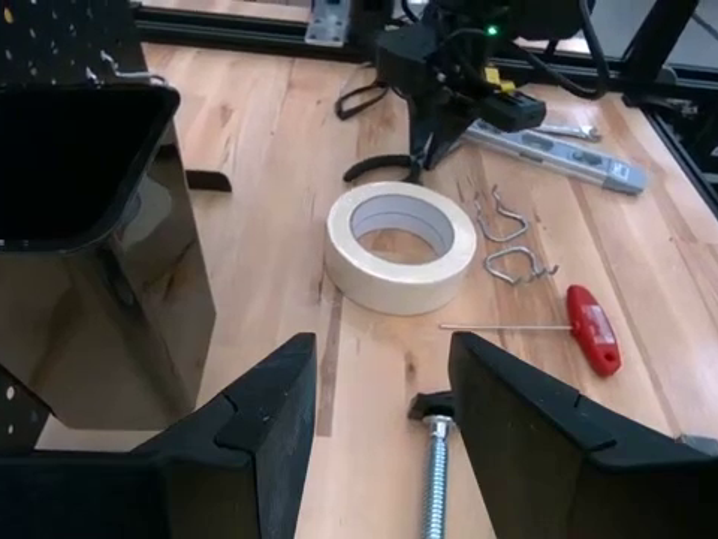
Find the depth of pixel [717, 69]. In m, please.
~0.703 m
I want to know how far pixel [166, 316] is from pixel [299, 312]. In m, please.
~0.172 m
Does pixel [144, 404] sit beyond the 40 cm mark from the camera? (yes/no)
no
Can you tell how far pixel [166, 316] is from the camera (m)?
~0.188 m
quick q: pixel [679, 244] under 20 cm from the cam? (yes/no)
no
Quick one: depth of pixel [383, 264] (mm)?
~347 mm
